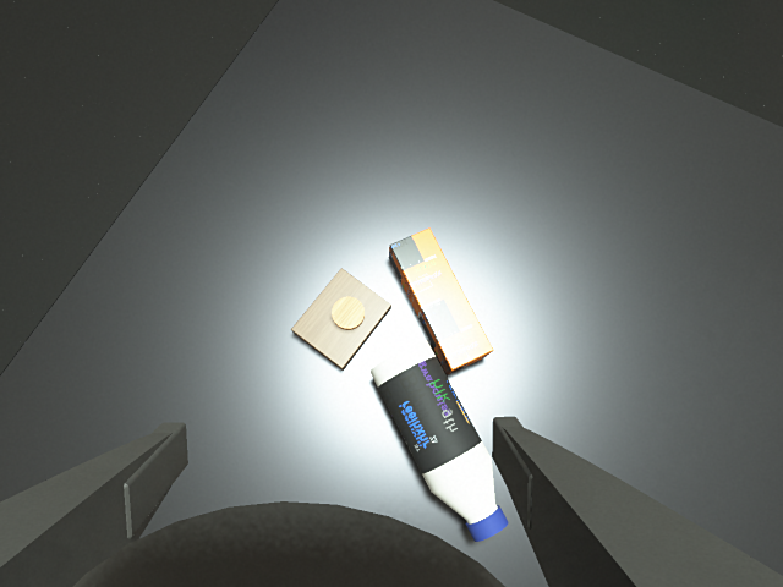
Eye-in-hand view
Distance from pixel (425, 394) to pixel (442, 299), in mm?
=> 86 mm.
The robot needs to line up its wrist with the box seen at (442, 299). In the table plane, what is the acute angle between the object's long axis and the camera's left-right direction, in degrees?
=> 65°.
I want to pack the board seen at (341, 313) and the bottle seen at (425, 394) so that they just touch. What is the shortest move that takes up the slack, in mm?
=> 22 mm.
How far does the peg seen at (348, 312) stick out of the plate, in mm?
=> 7 mm.
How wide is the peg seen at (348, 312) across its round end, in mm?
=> 28 mm.
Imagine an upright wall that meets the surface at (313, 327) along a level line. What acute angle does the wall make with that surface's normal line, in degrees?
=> 0°.
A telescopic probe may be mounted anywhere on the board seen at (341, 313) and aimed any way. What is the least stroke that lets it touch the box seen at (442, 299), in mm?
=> 18 mm.
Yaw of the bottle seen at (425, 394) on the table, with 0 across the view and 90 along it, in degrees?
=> 62°.
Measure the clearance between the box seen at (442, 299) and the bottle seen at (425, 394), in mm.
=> 6 mm.
